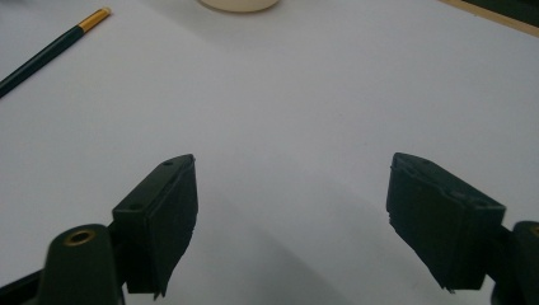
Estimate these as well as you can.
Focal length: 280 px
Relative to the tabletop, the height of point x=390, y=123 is 0 in.
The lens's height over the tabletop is 5 in.
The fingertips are 2 in off the tabletop.
